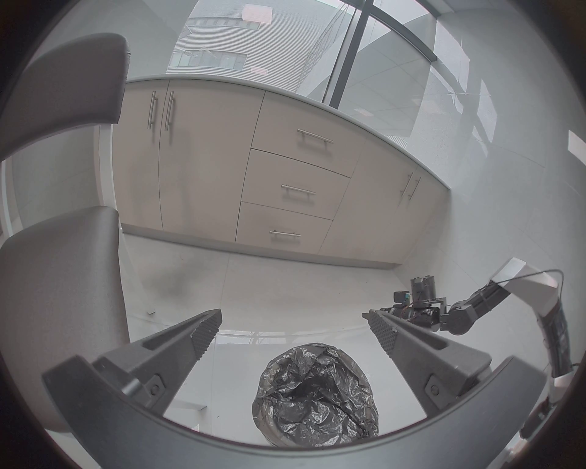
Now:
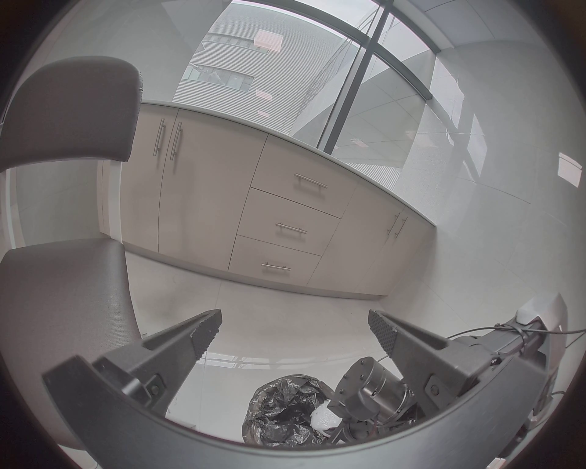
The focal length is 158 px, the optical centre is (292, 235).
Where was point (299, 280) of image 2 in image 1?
[310, 248]
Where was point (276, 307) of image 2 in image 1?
[288, 278]
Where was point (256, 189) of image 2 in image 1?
[257, 150]
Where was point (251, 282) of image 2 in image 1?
[261, 253]
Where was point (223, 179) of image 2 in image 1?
[222, 143]
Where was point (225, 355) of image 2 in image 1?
[240, 330]
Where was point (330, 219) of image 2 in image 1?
[339, 178]
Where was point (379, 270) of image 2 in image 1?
[393, 236]
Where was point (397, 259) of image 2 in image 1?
[412, 224]
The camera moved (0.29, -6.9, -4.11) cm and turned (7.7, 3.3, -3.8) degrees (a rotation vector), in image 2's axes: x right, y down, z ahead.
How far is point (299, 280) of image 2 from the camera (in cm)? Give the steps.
Same point in image 1: (310, 248)
Lens distortion: small
Without the rotation = (310, 248) rotated by (-7.7, -3.3, 3.8) degrees = (299, 271)
Disparity in y = 271 − 280 = -9 px, too small to triangulate
Depth ≈ 88.0 cm
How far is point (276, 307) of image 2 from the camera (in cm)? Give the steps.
Same point in image 1: (288, 278)
Lens distortion: small
Without the rotation = (288, 278) rotated by (-7.7, -3.3, 3.8) degrees = (275, 301)
Disparity in y = 301 − 307 = -6 px, too small to triangulate
Depth ≈ 82.2 cm
